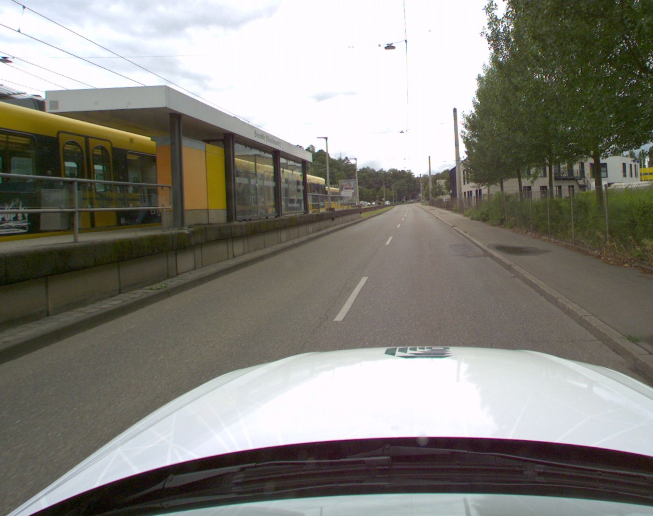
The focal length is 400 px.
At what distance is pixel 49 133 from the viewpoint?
9016 millimetres

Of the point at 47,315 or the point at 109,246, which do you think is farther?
the point at 109,246

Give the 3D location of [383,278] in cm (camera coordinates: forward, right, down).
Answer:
(776, 115, 39)

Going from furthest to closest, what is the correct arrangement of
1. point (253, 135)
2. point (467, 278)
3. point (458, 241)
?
point (458, 241), point (253, 135), point (467, 278)

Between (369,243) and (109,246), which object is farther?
(369,243)

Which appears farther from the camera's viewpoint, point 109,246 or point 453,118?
point 453,118

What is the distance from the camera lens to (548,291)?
555cm

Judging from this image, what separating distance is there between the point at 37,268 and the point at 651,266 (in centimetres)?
916

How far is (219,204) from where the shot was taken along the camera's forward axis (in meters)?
10.7

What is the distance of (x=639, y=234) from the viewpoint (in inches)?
263

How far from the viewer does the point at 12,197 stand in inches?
331

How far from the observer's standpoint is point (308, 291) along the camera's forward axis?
7.10m

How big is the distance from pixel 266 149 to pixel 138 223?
4445mm

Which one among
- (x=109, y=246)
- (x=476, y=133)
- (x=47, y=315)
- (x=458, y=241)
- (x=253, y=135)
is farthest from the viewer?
(x=476, y=133)

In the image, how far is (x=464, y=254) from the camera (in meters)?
10.7

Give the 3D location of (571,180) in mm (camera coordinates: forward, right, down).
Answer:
(48528, 33737, -10139)

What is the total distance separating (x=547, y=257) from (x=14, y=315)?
354 inches

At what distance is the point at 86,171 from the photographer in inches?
392

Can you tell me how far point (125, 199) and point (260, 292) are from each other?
586 cm

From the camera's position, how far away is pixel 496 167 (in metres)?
20.9

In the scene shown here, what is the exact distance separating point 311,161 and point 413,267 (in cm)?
1071

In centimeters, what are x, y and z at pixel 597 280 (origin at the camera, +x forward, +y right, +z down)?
(579, 436, 43)

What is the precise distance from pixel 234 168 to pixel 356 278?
5.09 m
